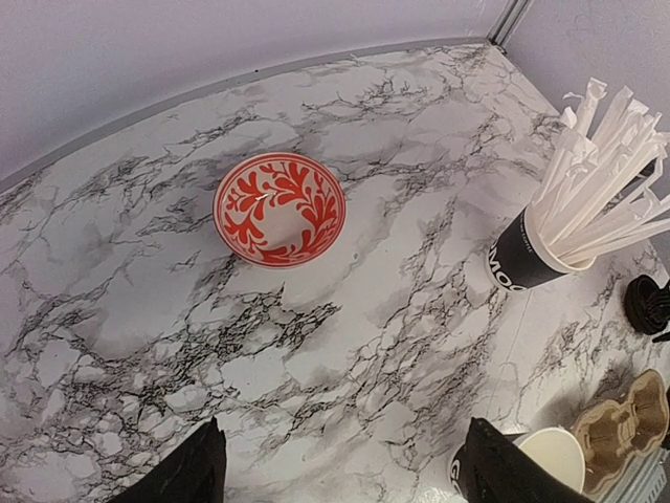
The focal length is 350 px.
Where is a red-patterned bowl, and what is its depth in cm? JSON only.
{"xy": [280, 210], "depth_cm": 34.4}
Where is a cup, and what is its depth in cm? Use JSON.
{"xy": [521, 262], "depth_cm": 31.1}
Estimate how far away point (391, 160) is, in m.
0.412
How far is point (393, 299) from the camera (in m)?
0.345
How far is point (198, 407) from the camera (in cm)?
27.5
